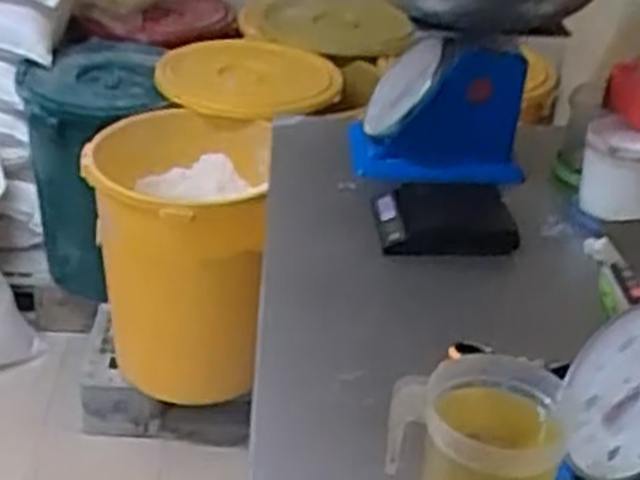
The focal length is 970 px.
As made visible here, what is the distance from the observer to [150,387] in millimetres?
2165

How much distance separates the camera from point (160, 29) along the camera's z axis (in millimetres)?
2546

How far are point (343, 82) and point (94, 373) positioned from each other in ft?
3.038

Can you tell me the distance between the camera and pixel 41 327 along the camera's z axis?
101.71 inches

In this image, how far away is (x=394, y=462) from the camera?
38.65 inches

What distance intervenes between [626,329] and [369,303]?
1.636 feet

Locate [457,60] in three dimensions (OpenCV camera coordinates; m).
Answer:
(0.211, -0.277, 1.528)

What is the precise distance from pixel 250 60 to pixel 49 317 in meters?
0.859

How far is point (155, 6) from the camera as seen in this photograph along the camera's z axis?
270.5 centimetres

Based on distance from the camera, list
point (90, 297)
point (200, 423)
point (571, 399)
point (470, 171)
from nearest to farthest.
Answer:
1. point (571, 399)
2. point (470, 171)
3. point (200, 423)
4. point (90, 297)

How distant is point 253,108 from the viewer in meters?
2.528

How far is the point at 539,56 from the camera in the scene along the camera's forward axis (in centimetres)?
225.3

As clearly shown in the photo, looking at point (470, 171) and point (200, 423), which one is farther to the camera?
point (200, 423)

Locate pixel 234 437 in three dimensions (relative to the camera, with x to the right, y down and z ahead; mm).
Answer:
(-194, 446, 2162)

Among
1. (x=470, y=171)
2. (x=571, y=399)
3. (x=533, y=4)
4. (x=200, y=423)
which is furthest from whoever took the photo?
(x=200, y=423)

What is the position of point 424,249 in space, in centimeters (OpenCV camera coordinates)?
(15.4, 1.5, 144.3)

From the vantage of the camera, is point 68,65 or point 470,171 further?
point 68,65

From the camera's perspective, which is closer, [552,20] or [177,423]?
[552,20]

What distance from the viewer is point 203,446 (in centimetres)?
217.8

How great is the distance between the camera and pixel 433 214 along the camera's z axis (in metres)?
1.429

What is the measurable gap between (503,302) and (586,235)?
0.506 feet

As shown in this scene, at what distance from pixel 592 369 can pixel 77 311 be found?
1.677m

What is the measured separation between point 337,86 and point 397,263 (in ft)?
3.260
